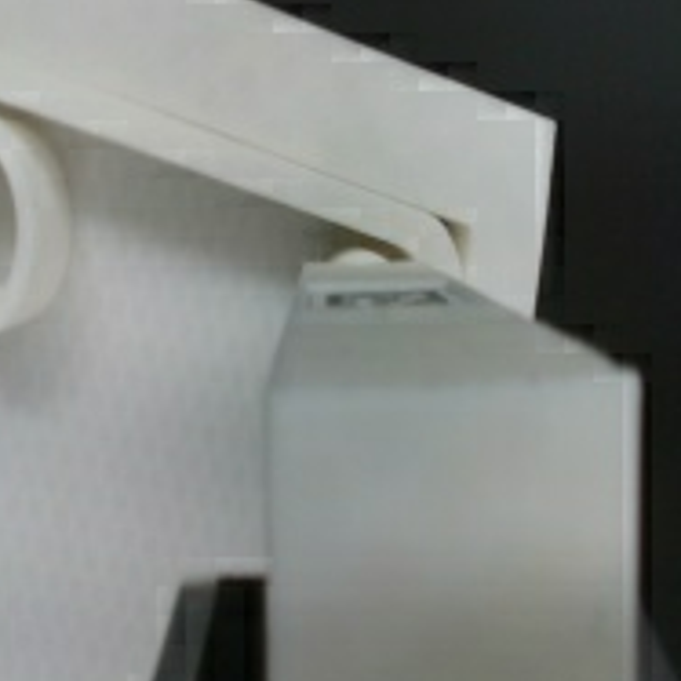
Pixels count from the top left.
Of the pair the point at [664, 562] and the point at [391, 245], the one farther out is the point at [664, 562].
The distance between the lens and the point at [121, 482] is 181 millimetres.
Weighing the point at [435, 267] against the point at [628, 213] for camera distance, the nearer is the point at [435, 267].
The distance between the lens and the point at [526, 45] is 180 millimetres.
